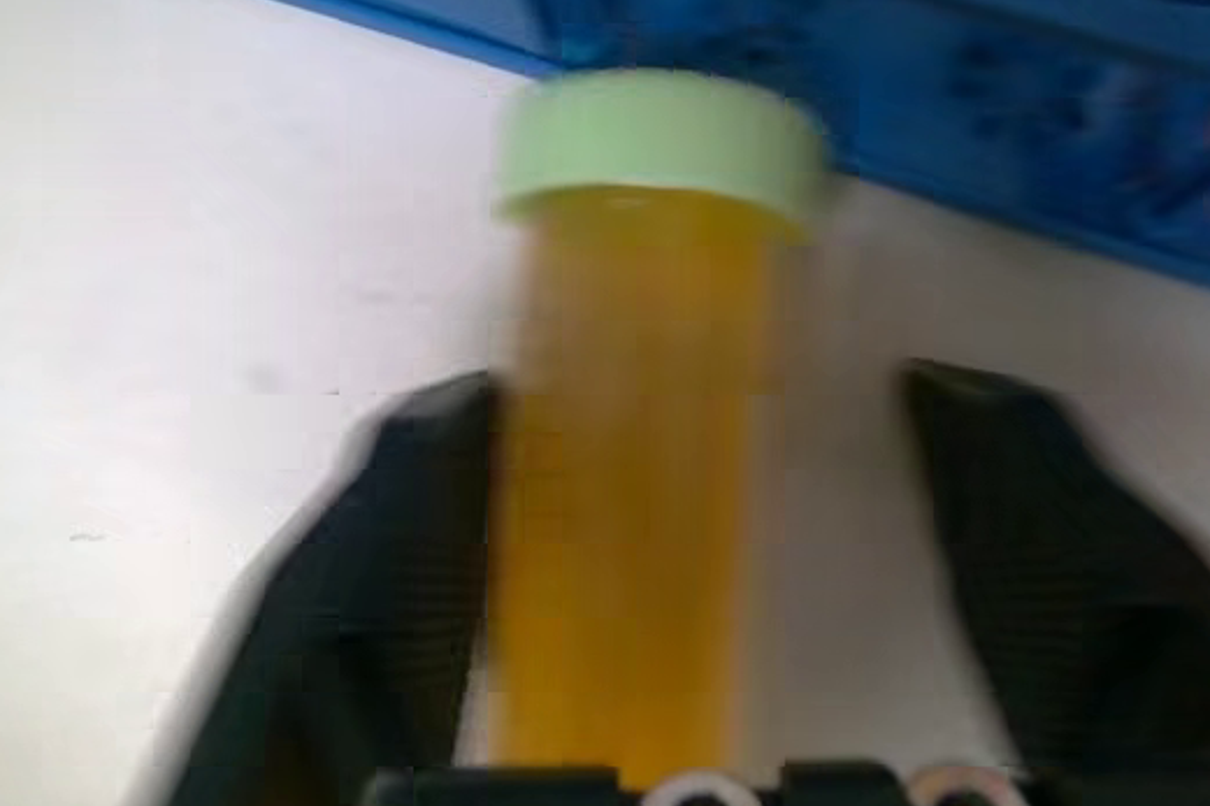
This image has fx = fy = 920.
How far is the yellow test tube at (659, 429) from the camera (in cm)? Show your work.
Physical size ~ 2.6 cm
Edges: (509, 406), (757, 445)
Apparent size = sqrt((757 - 509)**2 + (445 - 406)**2) = 251 px
Distance = focal length * physical size / apparent size = 920 * 2.6 / 251 = 9.5 cm
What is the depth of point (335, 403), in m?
0.12
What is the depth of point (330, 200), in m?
0.12
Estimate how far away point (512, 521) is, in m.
0.09
